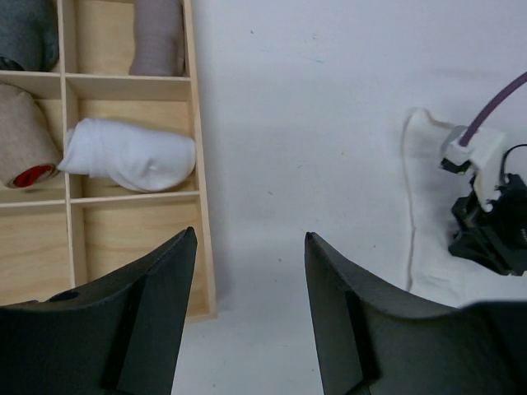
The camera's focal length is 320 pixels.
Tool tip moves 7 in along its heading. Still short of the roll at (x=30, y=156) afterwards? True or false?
False.
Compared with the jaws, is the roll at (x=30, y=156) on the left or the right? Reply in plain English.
Pretty sure it's left.
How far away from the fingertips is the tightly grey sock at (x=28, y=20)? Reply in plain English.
Looks like 11.4 in.
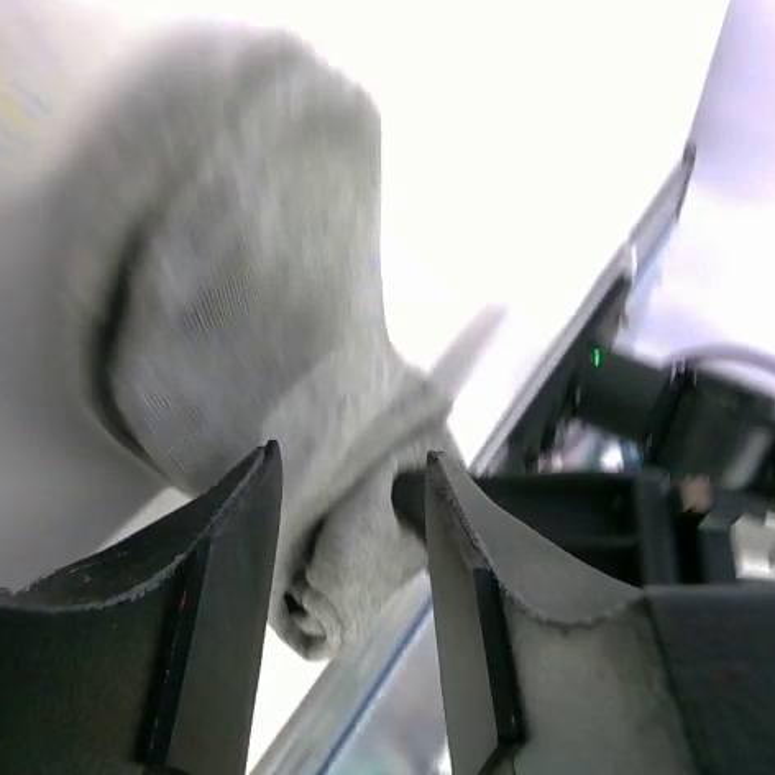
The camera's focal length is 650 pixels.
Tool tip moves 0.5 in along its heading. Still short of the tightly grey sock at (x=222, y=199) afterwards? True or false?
True.
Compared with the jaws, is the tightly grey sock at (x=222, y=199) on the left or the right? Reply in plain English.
Pretty sure it's left.
